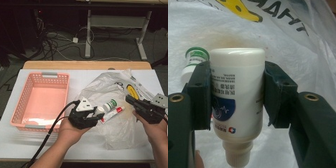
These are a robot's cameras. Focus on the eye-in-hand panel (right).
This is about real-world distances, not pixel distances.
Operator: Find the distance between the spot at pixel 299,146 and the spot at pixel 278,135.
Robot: 144 millimetres
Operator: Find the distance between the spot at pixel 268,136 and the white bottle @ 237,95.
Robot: 136 millimetres
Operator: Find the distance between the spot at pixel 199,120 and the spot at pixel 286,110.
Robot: 45 millimetres
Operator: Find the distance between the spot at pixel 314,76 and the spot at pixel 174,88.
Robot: 238 millimetres
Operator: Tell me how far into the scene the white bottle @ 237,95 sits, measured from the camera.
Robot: 90 millimetres
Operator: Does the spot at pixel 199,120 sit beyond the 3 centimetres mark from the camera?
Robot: yes
